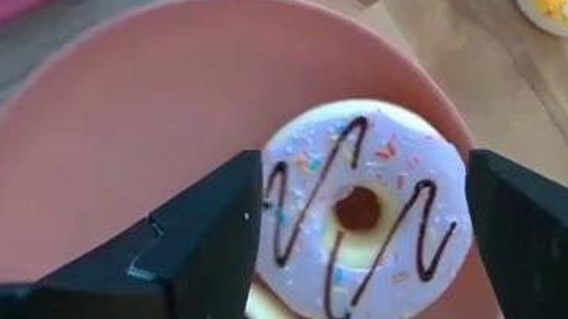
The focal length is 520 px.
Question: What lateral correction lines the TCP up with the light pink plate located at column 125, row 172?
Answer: left by 9.0 cm

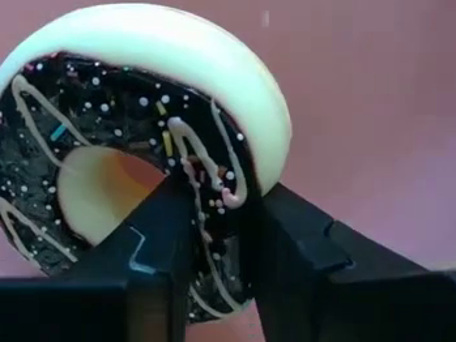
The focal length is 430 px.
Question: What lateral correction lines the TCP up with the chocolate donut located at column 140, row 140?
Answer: left by 2.0 cm

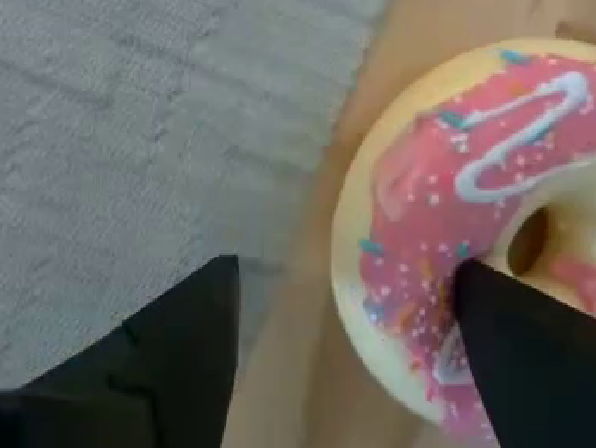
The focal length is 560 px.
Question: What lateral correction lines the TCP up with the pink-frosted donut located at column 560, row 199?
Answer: right by 4.3 cm

